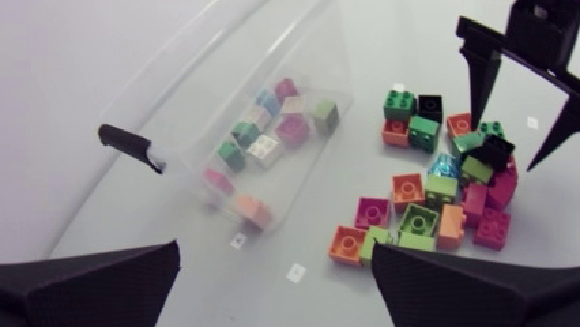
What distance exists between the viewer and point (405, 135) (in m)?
0.330

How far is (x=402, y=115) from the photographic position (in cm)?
33.4

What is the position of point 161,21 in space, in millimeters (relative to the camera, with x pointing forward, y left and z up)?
(567, 270, 306)

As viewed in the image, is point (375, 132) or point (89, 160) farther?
point (89, 160)

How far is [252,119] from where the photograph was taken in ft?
0.808

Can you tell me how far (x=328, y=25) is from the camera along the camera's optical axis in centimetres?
30.8

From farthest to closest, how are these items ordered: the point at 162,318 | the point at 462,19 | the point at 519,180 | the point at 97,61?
the point at 97,61 → the point at 162,318 → the point at 519,180 → the point at 462,19

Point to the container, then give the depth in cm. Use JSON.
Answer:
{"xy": [131, 146], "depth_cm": 21.8}

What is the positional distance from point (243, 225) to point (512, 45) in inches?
13.24

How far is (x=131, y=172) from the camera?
0.514 meters

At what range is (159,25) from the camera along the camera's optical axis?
56.8 centimetres

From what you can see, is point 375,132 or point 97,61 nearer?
point 375,132

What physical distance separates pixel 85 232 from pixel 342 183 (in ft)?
1.508

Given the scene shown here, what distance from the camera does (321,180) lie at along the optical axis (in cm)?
36.2

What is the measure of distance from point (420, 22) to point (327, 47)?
29.0cm

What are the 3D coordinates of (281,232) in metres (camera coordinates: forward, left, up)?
(0.339, 0.010, -0.077)

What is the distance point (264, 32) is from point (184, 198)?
26.9cm

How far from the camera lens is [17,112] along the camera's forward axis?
376 millimetres
